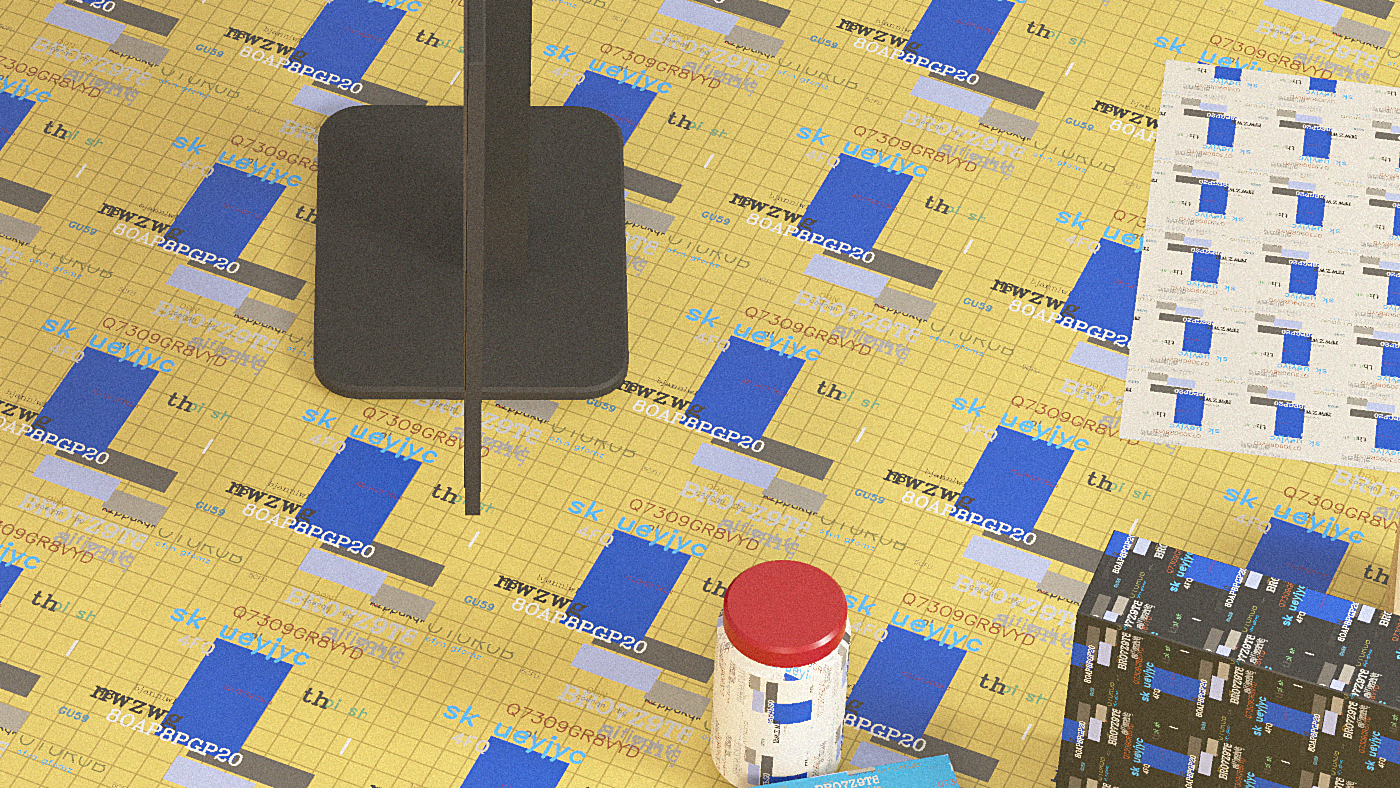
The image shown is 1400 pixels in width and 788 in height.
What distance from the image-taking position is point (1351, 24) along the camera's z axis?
11.480ft

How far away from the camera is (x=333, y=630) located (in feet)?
10.37

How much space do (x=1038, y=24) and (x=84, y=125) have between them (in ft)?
1.80

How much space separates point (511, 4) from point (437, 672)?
1.147ft

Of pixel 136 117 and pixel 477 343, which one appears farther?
pixel 136 117

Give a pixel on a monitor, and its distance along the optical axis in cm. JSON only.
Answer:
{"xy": [418, 243], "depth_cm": 334.0}

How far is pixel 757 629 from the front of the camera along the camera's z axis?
3.02m

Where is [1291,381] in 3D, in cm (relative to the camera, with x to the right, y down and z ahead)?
(32.1, -0.7, 330.4)

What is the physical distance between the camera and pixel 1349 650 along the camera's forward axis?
2.95 m

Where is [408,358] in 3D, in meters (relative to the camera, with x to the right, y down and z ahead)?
(-0.157, -0.019, 3.280)

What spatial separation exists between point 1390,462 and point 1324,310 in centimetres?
11.5

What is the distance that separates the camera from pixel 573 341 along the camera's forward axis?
129.65 inches

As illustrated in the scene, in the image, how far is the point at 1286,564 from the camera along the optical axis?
3.21 meters

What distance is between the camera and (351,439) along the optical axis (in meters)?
3.25

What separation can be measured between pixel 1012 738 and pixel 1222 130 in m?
0.47

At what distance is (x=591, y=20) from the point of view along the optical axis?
11.417 ft

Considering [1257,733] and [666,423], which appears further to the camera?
[666,423]

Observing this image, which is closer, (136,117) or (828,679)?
(828,679)
